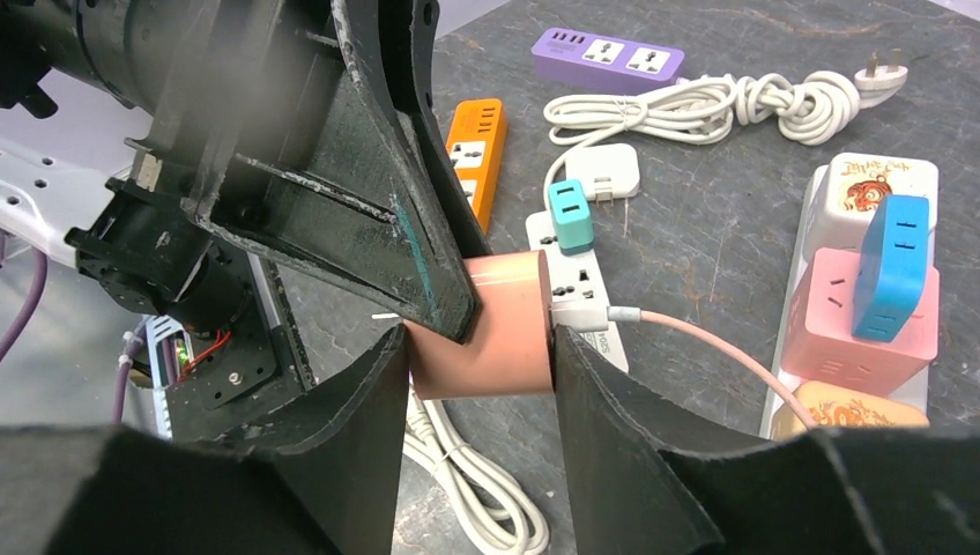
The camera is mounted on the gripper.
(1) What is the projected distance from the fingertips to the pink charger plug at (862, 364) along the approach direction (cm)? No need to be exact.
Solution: 6 cm.
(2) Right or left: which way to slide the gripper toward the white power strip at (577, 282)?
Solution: Right.
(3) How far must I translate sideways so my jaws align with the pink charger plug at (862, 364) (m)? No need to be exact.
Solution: 0.21 m right.
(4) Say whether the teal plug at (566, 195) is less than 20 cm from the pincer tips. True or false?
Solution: False.
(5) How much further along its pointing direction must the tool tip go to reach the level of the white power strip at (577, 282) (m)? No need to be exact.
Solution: 0.16 m.
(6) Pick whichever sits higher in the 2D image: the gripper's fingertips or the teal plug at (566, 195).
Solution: The teal plug at (566, 195).
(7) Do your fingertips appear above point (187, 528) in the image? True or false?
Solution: True.
